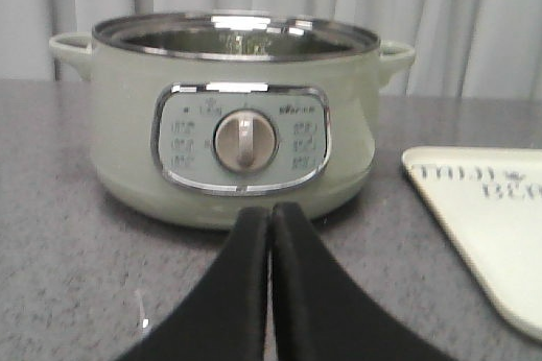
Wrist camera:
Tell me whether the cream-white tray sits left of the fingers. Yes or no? no
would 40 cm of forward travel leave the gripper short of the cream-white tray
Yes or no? no
